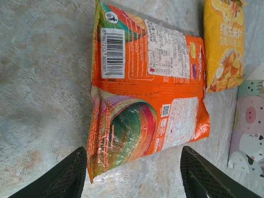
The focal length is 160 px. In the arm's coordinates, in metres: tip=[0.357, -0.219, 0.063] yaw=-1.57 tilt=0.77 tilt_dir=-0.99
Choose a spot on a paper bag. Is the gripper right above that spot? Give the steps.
Paper bag: pixel (247, 136)
Spot straight below the gripper: (104, 140)
Error right in the picture ≈ 0.278 m
Error up in the picture ≈ -0.050 m (measured in the arm's xy plane; from this camera angle, the point appears above the landing spot)
Picture right, in the arm's axes = (cos(yaw), sin(yaw)) = (cos(-1.57), sin(-1.57)) = (0.001, -1.000)
Picture up, in the arm's axes = (-sin(yaw), cos(yaw)) = (1.000, 0.001)
Move = error right × picture right + error up × picture up = 0.278 × (0.001, -1.000) + (-0.050) × (1.000, 0.001) = (-0.050, -0.278) m
Target = tip + move = (0.357, -0.219) + (-0.050, -0.278) = (0.307, -0.497) m
Length of the move = √((-0.050)² + (-0.278)²) = 0.282 m
Lined up (within 0.02 m)? 0.282 ≥ 0.02, so no
